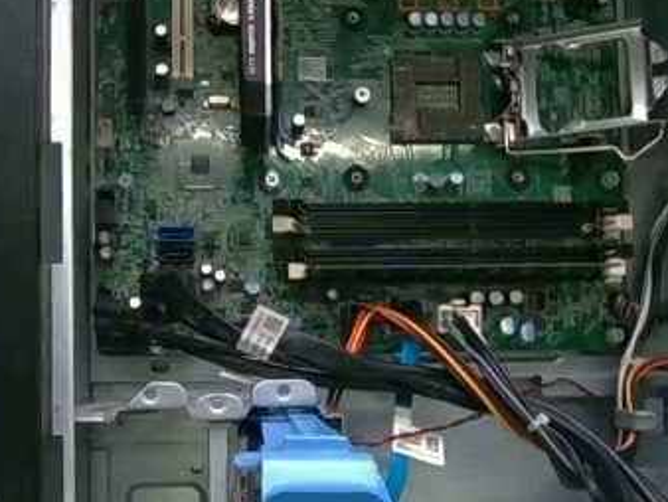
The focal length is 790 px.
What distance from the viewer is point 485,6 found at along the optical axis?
1.253 ft

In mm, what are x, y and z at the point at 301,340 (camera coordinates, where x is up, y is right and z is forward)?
(-33, -12, 286)

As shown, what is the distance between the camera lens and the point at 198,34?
0.367 meters

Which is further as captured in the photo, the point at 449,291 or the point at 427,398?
the point at 449,291

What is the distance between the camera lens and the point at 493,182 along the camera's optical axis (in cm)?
37.6

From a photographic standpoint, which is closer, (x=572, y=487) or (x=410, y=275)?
(x=572, y=487)

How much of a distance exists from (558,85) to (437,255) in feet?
0.331

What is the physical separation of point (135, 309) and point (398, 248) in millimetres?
120

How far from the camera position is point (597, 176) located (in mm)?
381

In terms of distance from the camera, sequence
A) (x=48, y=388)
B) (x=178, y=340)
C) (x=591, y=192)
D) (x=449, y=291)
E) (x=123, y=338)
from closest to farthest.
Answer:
1. (x=48, y=388)
2. (x=178, y=340)
3. (x=123, y=338)
4. (x=449, y=291)
5. (x=591, y=192)

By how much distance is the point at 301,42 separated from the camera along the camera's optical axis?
0.376 m

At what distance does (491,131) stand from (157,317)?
0.178 meters

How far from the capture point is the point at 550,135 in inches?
14.61

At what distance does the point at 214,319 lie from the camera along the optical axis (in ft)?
0.944

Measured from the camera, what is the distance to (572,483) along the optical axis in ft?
1.007

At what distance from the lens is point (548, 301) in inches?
14.51

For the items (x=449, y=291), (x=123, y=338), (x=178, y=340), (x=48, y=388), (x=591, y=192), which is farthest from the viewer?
(x=591, y=192)

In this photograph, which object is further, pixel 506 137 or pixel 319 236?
pixel 506 137

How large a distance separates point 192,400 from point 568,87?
25.6 centimetres

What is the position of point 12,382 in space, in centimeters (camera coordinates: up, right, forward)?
(-3.2, -8.0, 18.7)

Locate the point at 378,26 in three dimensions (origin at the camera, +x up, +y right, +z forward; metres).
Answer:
(0.103, 0.020, 0.381)

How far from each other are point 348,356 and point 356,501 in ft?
0.587

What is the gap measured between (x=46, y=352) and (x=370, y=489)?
0.376 feet
